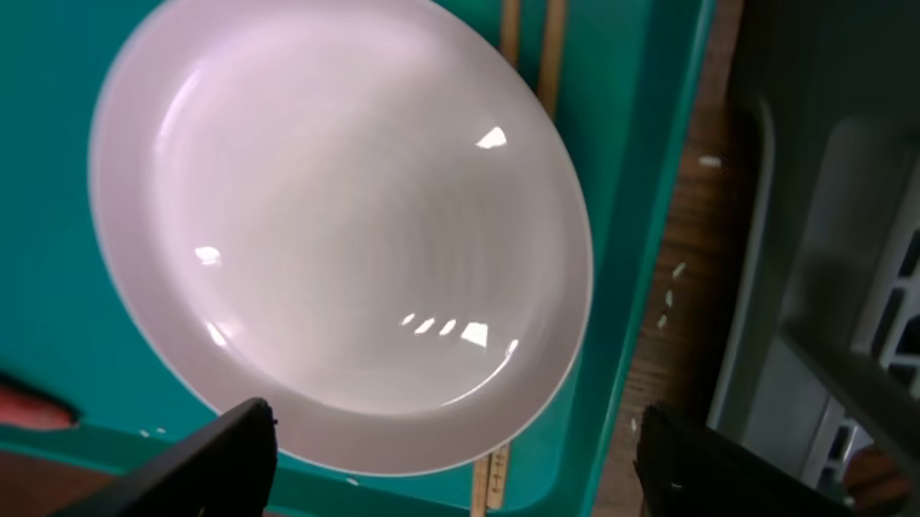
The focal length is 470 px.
Give the fingertip-relative position of the white bowl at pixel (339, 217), gripper frame. Use meters. No need to be exact.
0.04 metres to the left, then 0.01 metres up, then 0.09 metres forward
